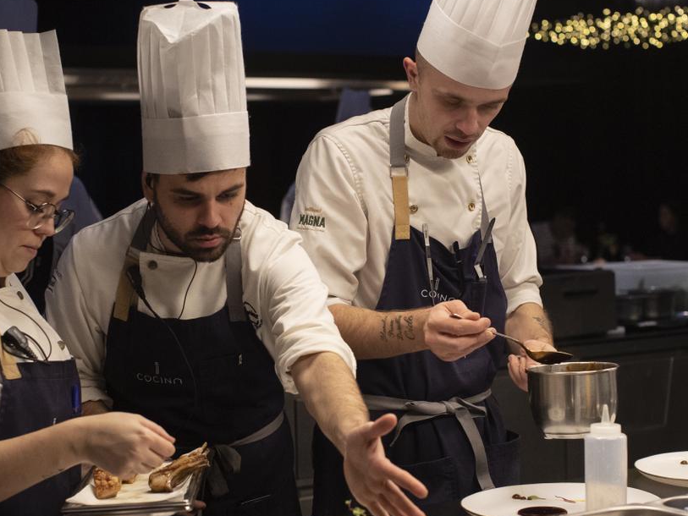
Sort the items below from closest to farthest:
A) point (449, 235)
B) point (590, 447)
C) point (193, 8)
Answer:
point (590, 447) < point (193, 8) < point (449, 235)

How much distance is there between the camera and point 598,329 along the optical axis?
451cm

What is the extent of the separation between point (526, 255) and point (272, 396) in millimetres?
840

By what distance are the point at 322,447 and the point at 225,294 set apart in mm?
476

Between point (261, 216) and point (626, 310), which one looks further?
point (626, 310)

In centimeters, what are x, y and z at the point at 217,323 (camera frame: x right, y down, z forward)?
(-25, 13, 222)

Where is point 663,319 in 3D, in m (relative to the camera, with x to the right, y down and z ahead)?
(1.33, 0.26, 4.86)

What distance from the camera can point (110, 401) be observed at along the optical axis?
2.27m

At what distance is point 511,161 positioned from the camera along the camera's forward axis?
281 cm

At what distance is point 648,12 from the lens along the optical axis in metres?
9.18

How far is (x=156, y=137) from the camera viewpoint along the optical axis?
220 centimetres

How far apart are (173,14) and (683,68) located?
751 centimetres

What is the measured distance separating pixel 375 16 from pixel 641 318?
2.63 m

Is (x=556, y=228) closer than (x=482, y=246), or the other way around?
(x=482, y=246)

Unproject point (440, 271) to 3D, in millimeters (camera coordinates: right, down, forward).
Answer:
(216, 31, 2601)

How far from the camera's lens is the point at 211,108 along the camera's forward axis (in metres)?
2.22

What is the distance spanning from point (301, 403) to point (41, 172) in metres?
2.04

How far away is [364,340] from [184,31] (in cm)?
72

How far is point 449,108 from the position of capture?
2.55 metres

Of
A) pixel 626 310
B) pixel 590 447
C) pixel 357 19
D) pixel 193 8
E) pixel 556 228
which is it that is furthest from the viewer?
pixel 556 228

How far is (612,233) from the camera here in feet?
31.3

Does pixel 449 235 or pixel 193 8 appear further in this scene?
pixel 449 235

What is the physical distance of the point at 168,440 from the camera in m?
1.67
